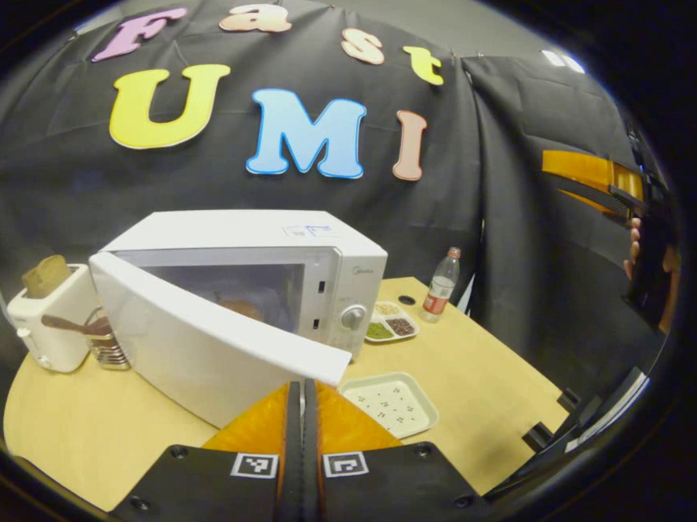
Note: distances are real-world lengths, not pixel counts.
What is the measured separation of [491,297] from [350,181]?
0.782 meters

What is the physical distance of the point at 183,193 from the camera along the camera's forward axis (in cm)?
55.8

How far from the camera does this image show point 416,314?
73.1 cm

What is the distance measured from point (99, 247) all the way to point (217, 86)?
2.035 ft

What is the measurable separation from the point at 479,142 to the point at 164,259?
126.9 centimetres

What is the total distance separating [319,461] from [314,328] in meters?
0.396

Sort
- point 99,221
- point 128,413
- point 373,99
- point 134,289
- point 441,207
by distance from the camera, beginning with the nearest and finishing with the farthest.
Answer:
point 134,289 < point 128,413 < point 99,221 < point 373,99 < point 441,207

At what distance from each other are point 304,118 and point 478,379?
0.903m

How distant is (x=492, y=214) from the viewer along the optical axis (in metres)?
0.949

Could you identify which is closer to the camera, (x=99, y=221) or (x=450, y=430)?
(x=450, y=430)

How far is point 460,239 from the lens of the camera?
3.624 feet

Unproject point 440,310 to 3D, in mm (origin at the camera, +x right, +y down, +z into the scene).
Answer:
(267, 155, 681)

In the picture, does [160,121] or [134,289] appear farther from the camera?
[160,121]

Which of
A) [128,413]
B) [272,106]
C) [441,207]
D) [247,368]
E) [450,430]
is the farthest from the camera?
[441,207]

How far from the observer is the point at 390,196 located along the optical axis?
2.936ft

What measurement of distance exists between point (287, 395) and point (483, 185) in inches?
46.20

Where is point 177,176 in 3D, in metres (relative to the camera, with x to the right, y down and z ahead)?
(-0.440, -0.266, 0.530)

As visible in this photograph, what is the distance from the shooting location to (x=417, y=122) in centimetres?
83.8

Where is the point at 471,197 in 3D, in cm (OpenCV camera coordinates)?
(55.6, -31.5, 101.2)

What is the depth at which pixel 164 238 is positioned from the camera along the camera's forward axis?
0.304 meters

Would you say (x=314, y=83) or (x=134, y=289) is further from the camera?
(x=314, y=83)

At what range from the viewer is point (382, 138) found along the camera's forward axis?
0.799 meters

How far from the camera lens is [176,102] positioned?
1.450ft
